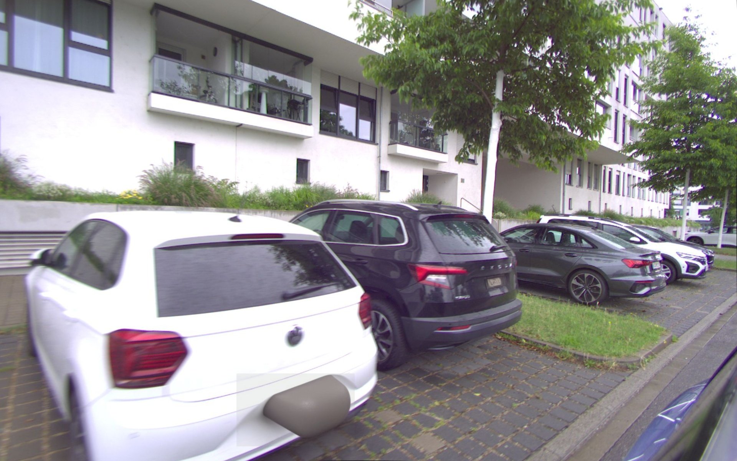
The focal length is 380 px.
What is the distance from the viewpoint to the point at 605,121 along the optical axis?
658 cm

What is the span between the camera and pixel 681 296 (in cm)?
840

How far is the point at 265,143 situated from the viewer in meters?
12.7

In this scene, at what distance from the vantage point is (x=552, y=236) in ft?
26.0

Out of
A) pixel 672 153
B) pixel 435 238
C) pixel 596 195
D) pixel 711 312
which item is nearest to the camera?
pixel 435 238

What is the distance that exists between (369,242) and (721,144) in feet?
55.5

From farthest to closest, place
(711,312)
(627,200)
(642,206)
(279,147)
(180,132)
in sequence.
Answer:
1. (642,206)
2. (627,200)
3. (279,147)
4. (180,132)
5. (711,312)

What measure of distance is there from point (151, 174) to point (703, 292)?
13.0 meters

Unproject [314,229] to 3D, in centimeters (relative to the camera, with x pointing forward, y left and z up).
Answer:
(264, 34, -3)

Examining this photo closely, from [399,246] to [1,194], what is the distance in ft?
26.0

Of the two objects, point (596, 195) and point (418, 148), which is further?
point (596, 195)

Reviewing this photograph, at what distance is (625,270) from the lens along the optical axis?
669 cm

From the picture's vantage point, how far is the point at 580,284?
7.29m

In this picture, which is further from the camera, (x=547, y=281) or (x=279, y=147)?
(x=279, y=147)

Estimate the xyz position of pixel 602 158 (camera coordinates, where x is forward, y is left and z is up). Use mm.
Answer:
(32429, -20372, 5498)

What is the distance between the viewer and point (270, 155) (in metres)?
12.8

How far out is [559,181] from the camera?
29.1 meters

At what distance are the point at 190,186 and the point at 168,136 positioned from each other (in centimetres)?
293

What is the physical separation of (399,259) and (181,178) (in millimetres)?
7102

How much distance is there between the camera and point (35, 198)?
7.10 m

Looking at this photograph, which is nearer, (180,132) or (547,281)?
(547,281)

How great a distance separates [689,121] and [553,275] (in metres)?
13.7

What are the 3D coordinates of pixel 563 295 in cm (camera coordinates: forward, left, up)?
(771, -404, -134)
